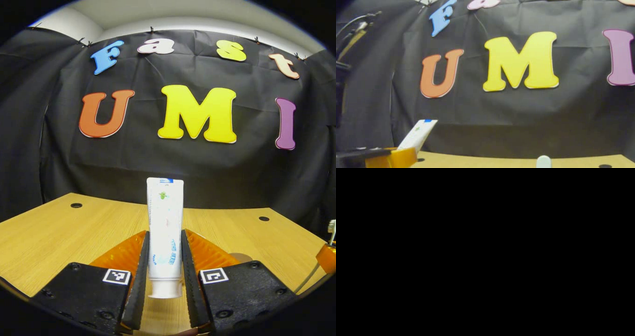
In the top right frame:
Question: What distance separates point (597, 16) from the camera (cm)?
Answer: 65.0 cm.

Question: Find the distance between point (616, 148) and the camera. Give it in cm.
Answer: 49.7 cm.

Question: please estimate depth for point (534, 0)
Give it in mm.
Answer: 863 mm.

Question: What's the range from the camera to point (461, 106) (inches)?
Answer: 33.4 in.

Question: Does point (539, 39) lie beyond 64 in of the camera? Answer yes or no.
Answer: No.

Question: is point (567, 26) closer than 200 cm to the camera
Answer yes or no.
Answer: Yes.

